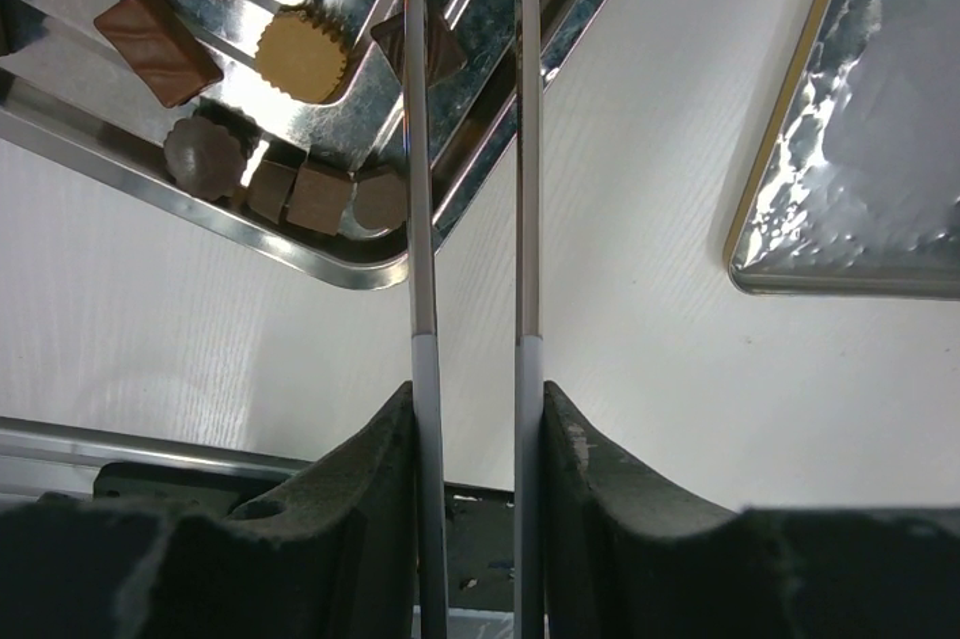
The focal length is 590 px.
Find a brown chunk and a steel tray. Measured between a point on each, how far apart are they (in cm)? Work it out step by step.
Brown chunk: pixel (141, 27), depth ≈ 18.7 cm
Steel tray: pixel (57, 97), depth ≈ 20.9 cm
Difference in the image plane ≈ 4.6 cm
Depth difference = 20.9 - 18.7 = 2.2 cm
Total distance = sqrt(difference in the image plane^2 + depth difference^2) = sqrt(4.6^2 + 2.2^2) = 5.1 cm
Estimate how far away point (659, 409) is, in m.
0.344
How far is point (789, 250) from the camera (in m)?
0.289
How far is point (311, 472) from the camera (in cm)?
9.0
